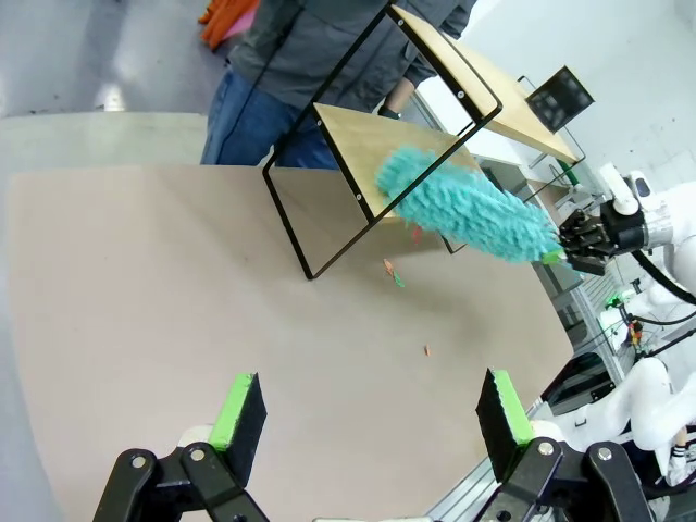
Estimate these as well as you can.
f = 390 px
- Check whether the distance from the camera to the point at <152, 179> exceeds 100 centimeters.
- no
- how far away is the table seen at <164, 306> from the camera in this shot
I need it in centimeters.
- 44.0 centimeters
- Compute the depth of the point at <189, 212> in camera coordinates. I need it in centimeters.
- 52.6 centimeters
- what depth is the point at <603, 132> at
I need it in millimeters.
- 3329 millimeters
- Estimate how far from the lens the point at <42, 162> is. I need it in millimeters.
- 1185 millimeters
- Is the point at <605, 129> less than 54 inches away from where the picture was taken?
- no
